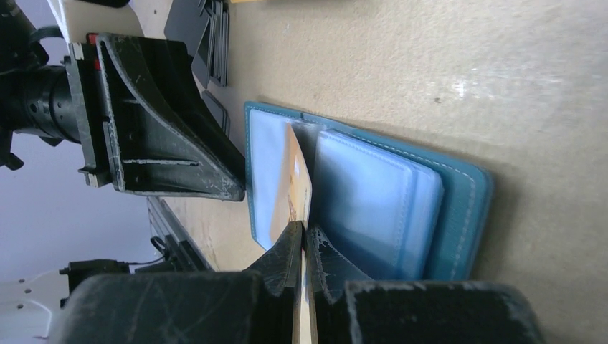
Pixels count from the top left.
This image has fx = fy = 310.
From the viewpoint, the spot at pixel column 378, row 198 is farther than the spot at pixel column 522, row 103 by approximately 1.3 inches.
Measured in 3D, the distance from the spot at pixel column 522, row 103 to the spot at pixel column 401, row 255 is 2.3 inches.
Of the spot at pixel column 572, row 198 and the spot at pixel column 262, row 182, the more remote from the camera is the spot at pixel column 262, row 182.
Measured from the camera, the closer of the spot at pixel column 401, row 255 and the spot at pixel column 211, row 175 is the spot at pixel column 401, row 255.
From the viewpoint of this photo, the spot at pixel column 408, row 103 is 4.4 inches away.
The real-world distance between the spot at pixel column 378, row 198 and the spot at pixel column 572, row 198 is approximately 2.2 inches.
